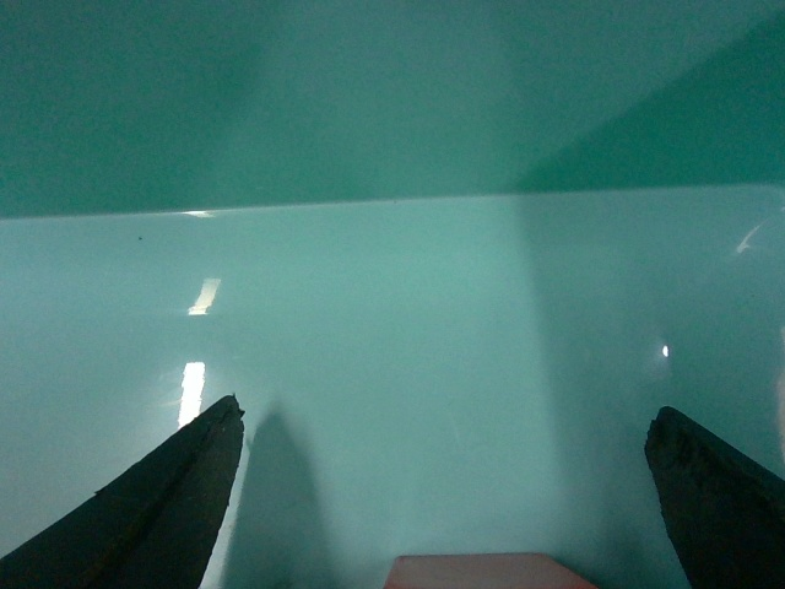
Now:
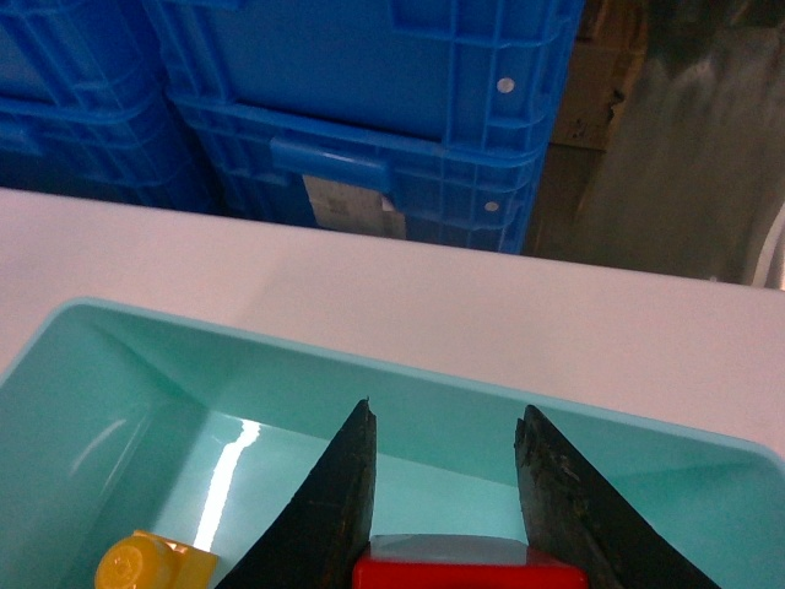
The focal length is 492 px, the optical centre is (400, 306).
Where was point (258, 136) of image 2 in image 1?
out of view
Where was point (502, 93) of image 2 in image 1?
out of view
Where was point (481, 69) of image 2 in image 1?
out of view
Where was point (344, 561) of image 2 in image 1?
on the gripper
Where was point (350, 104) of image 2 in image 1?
out of view
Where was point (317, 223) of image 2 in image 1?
out of view
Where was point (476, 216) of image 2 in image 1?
out of view
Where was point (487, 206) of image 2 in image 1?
out of view
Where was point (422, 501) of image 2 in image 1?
[316, 274]
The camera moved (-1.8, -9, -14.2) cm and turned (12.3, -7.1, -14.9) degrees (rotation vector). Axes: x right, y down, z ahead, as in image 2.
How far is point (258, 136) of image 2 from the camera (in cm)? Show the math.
Match in image 1: out of view, so can't triangulate
Depth by eye ≈ 41.2 cm
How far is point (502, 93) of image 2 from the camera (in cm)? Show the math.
Match in image 1: out of view, so can't triangulate
Depth by eye ≈ 31.7 cm
